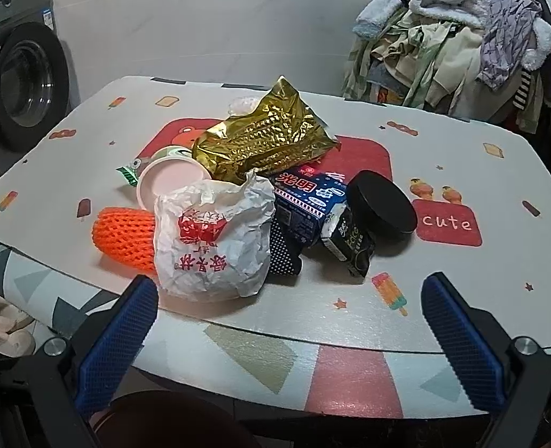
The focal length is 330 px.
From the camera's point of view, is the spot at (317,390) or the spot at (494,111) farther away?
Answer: The spot at (494,111)
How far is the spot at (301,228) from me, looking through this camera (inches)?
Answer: 13.4 in
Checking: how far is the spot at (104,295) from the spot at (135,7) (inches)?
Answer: 47.3 in
